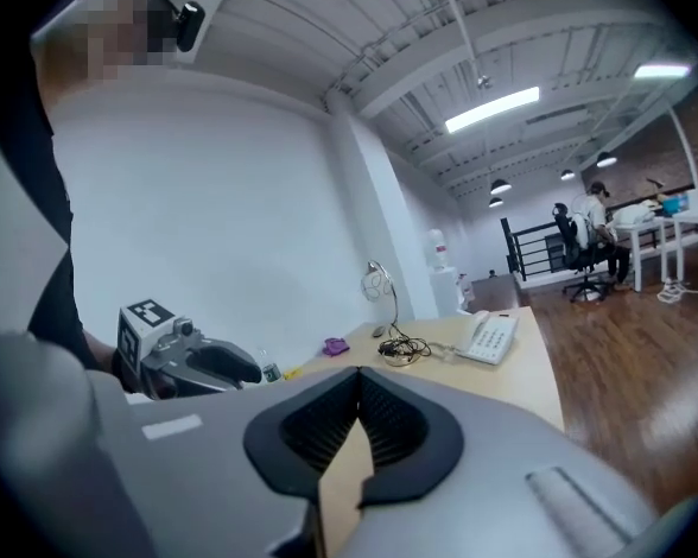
Prompt: Which has the lower depth value, the surface at (395, 285) or the surface at (507, 226)?
(a) the surface at (507, 226)
(b) the surface at (395, 285)
Response: (b)

Prompt: Which is farther out, the surface at (239, 185) or the surface at (426, 202)?
(a) the surface at (426, 202)
(b) the surface at (239, 185)
Response: (a)

Prompt: How far away does the surface at (255, 310) sit from the point where this was shot?
(a) 144 cm
(b) 24 cm
(c) 44 cm
(d) 79 cm
Response: (d)

